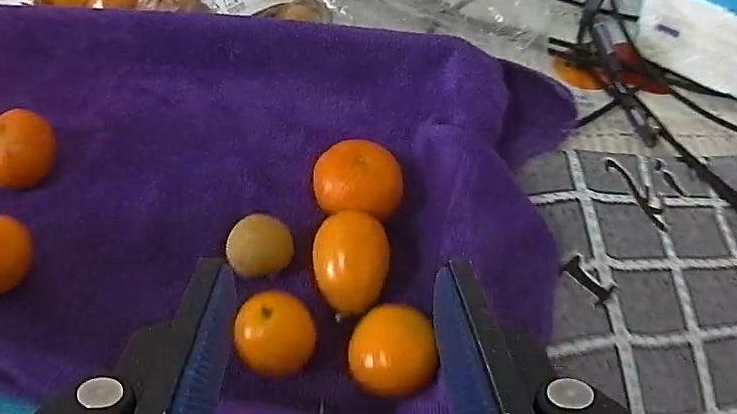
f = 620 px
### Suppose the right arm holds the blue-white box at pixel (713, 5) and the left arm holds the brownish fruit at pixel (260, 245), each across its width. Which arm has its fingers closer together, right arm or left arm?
left arm

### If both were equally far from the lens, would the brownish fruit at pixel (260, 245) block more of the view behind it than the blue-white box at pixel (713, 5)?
no

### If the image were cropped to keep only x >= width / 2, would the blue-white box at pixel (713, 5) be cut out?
no

